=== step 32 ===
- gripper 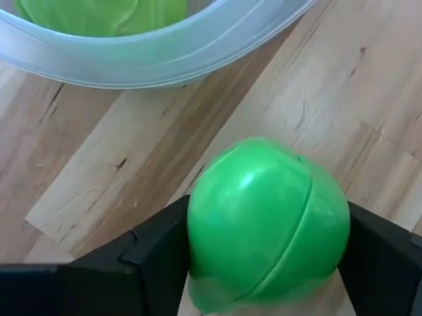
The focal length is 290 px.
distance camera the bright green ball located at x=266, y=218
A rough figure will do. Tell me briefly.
About 0.07 m from the camera.
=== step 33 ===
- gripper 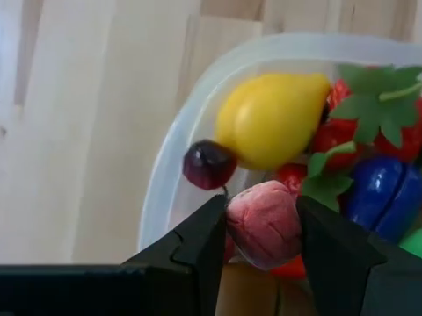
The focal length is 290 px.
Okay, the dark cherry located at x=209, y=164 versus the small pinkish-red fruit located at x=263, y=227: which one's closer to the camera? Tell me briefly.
I'd say the small pinkish-red fruit.
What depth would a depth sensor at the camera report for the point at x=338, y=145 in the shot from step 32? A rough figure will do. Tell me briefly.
Around 0.11 m.
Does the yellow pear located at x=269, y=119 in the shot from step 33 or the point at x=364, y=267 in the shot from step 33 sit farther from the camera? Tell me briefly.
The more distant is the yellow pear located at x=269, y=119 in the shot from step 33.
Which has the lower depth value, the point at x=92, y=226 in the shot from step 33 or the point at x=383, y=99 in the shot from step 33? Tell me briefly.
The point at x=383, y=99 in the shot from step 33 is closer to the camera.
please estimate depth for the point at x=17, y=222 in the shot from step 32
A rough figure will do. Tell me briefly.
The camera is 0.12 m from the point at x=17, y=222 in the shot from step 32.
